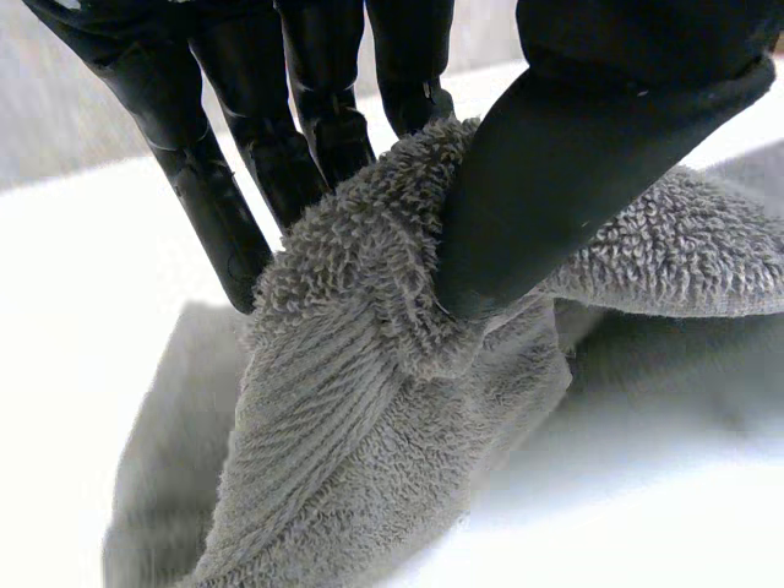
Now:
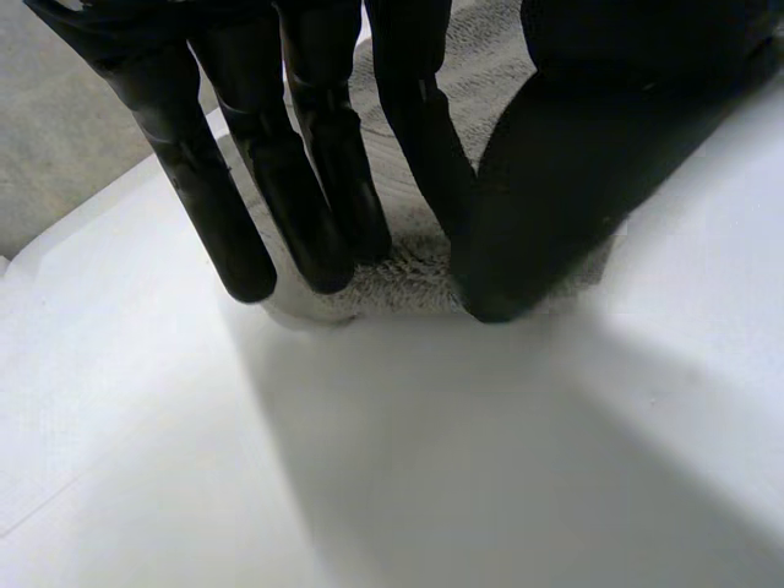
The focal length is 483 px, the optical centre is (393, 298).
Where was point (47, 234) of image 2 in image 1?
out of view
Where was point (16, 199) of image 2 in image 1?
out of view
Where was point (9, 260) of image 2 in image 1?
out of view
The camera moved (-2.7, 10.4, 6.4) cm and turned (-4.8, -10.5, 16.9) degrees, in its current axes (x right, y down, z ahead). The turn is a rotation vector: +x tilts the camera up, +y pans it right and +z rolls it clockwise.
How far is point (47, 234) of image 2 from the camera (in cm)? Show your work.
Same point in image 1: out of view, so can't triangulate
Estimated depth ≈ 57.7 cm
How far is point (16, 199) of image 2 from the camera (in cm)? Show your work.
Same point in image 1: out of view, so can't triangulate
Estimated depth ≈ 57.8 cm
